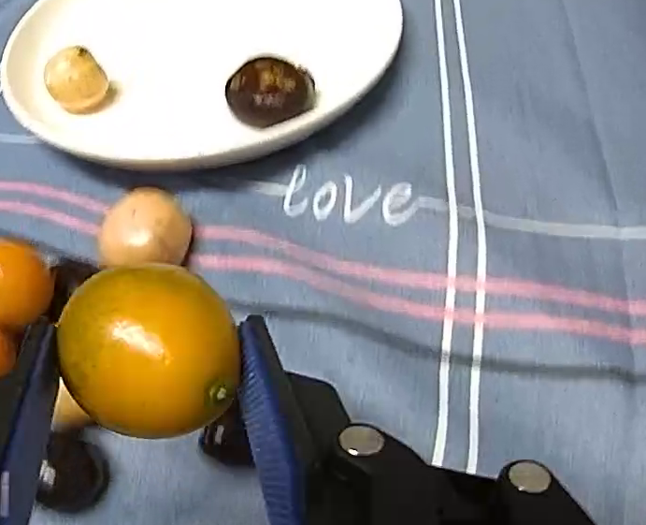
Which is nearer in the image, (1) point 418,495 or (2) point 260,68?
(1) point 418,495

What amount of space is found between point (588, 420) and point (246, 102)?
0.733 feet

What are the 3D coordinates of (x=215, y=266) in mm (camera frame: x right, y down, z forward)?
(-49, 2, 259)

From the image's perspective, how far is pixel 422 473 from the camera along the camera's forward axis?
0.076 meters

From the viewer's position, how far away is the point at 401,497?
72 millimetres

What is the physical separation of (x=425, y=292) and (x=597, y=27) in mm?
234

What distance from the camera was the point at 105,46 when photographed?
35.2cm

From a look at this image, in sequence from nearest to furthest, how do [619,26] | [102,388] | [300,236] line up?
[102,388]
[300,236]
[619,26]

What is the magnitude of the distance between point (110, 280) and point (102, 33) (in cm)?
32.0

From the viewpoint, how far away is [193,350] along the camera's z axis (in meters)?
0.103

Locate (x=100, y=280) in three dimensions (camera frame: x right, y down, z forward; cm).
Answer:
(-4.5, 0.4, 11.0)

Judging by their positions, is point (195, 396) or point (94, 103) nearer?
point (195, 396)

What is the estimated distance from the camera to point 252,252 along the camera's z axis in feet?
0.859

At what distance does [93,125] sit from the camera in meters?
0.307

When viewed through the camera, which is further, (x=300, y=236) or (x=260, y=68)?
(x=260, y=68)

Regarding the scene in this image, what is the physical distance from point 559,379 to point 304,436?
0.555ft

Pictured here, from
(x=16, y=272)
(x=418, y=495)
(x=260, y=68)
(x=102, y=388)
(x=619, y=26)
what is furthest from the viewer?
(x=619, y=26)

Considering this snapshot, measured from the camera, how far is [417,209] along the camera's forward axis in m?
0.270

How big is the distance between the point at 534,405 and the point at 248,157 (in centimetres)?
17.5

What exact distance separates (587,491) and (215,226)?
0.206 meters

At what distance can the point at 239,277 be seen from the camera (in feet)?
0.834

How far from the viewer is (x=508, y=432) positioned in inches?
8.24

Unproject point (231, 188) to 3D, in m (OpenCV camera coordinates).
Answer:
(-0.046, -0.037, 0.286)
